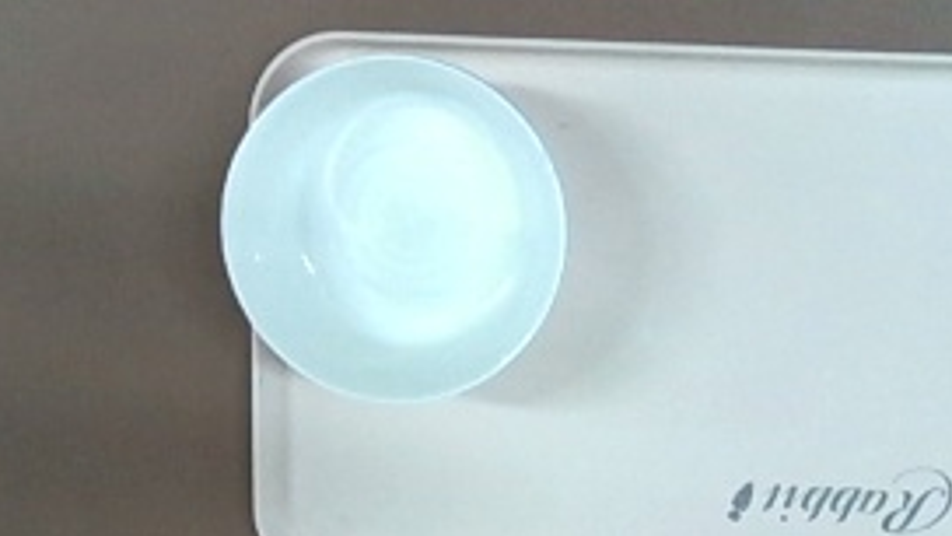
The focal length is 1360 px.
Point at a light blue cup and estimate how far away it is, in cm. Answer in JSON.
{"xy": [393, 232], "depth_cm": 50.5}
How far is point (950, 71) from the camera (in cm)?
49.2
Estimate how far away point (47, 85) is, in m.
0.52
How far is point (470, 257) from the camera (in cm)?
50.5
